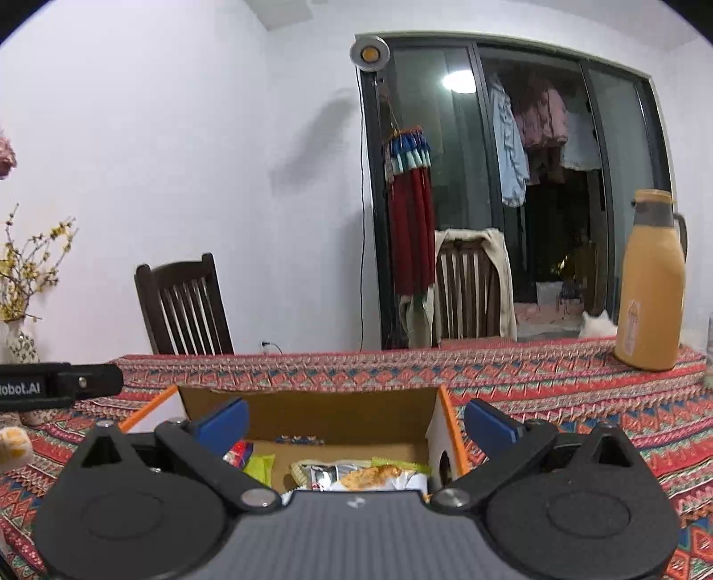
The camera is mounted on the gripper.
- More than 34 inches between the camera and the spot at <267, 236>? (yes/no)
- Yes
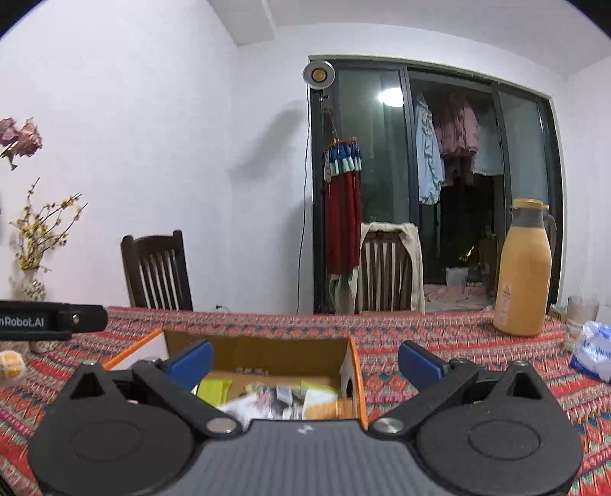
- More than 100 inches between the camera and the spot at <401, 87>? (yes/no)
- No
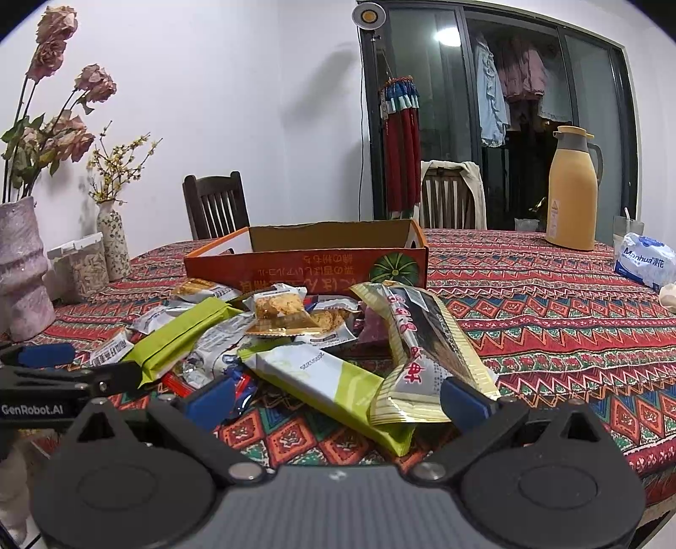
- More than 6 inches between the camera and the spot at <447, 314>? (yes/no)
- Yes
